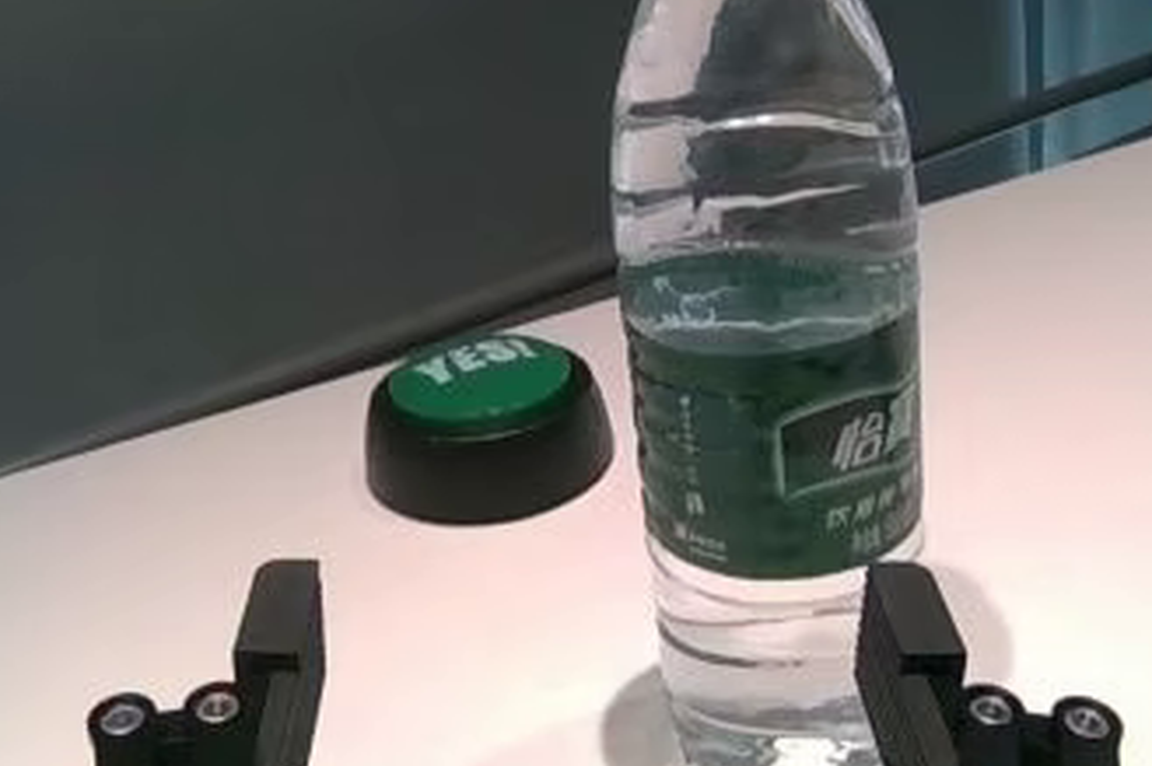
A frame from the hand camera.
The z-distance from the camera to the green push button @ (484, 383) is 0.460 m.
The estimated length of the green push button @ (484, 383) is 0.061 m.
